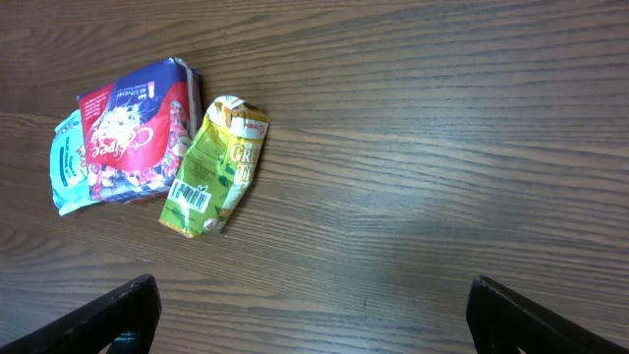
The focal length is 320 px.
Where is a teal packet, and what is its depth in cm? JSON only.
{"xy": [69, 166], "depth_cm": 36.1}
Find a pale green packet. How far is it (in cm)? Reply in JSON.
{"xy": [214, 175], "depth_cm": 29.7}
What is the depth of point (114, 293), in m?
0.078
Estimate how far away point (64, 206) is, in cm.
37.6
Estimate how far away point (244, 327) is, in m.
0.320
